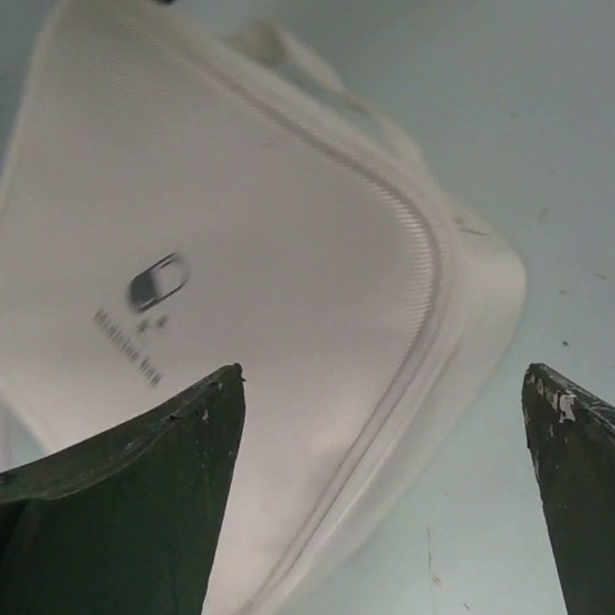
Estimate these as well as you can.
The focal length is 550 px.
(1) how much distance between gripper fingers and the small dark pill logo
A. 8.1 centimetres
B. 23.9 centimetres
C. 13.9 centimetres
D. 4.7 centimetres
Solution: C.
